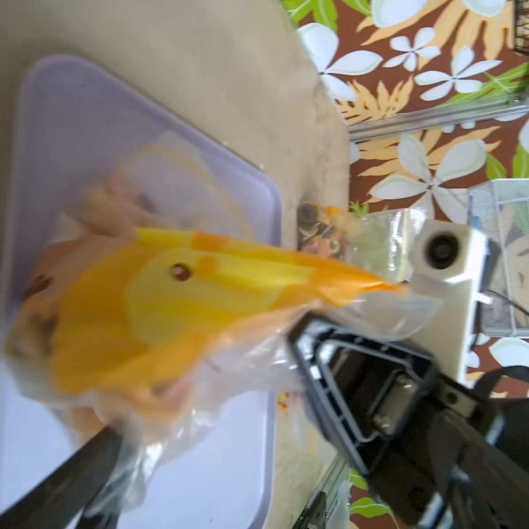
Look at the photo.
<question>Could you tell me how far to the left or right the ziploc bag at (150, 311) is from the fingers?</question>
<answer>left by 49 millimetres</answer>
<question>Please estimate how far the ziploc bag at (150, 311) lies ahead of the gripper tips along its pointing axis.</question>
<answer>26 millimetres</answer>
